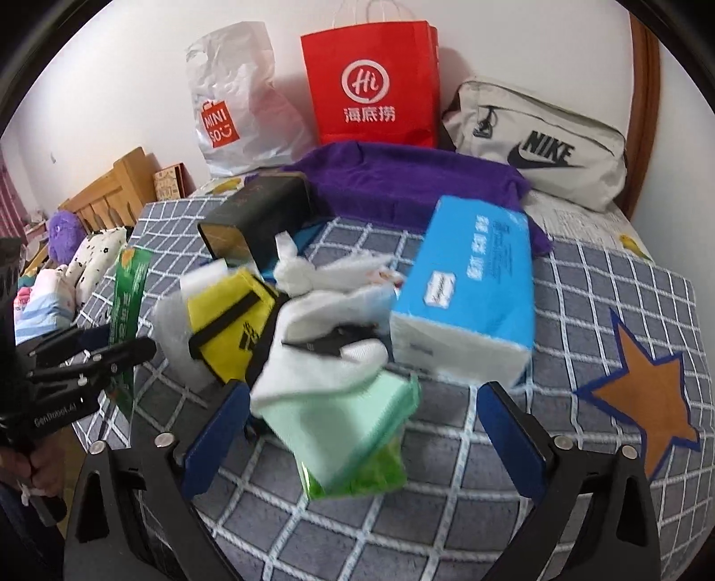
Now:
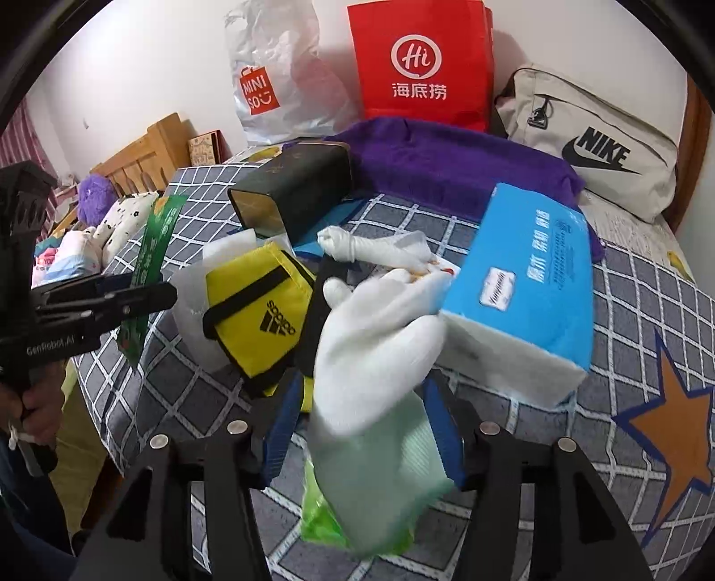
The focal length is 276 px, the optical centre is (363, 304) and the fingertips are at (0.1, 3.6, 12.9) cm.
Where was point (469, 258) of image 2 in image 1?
[414, 267]
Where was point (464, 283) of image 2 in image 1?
[410, 289]
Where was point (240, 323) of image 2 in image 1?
[220, 344]
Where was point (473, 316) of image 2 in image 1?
[420, 315]
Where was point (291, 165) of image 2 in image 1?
[254, 197]
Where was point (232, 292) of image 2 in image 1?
[210, 318]
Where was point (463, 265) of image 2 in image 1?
[409, 274]
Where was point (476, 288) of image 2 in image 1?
[421, 291]
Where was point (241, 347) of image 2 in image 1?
[224, 364]
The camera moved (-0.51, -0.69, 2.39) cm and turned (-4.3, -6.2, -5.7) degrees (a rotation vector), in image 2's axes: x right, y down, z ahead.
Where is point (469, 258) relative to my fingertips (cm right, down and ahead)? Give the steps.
Match in image 1: (414, 267)
Lens distortion: too large to triangulate
Estimated depth: about 14.9 cm
Right of the camera: about 6.1 cm
Down from the camera: about -2.7 cm
From the fingertips = (right, down, depth) - fingertips = (6.1, -2.7, 14.9) - (0.1, 3.6, 12.9) = (6.0, -6.3, 2.0) cm
Would closing now pinch that exact spot? no
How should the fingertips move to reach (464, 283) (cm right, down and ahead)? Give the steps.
Match in image 1: (410, 289)
Lens distortion: too large to triangulate
Estimated depth: about 13.7 cm
Right of the camera: about 5.3 cm
Down from the camera: about -1.1 cm
From the fingertips = (right, down, depth) - fingertips = (5.3, -1.1, 13.7) - (0.1, 3.6, 12.9) = (5.2, -4.7, 0.8) cm
Would closing now pinch that exact spot? no
